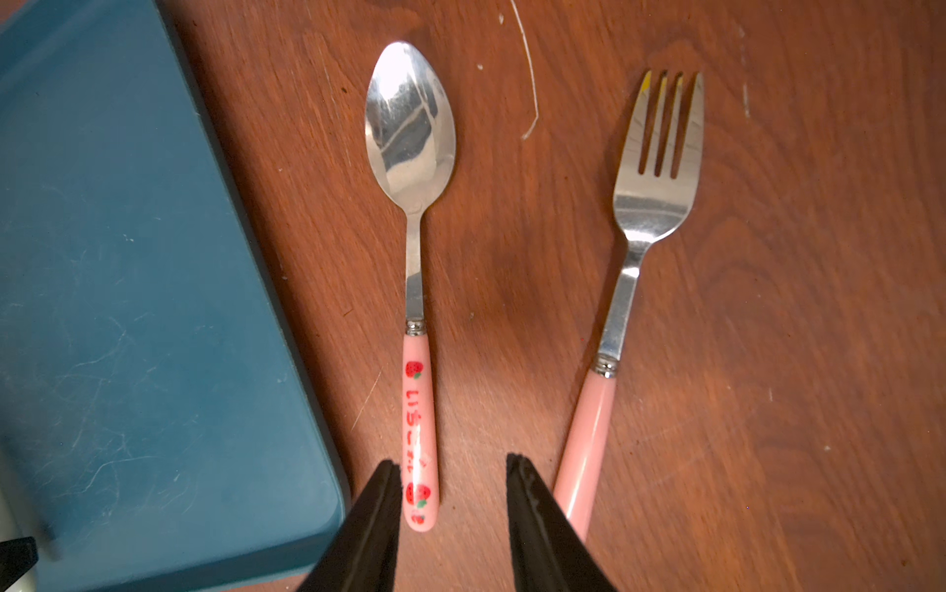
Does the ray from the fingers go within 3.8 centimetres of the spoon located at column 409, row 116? No
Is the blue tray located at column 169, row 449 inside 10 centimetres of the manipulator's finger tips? No
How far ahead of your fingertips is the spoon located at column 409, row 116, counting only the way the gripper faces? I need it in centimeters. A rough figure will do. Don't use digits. Seven centimetres
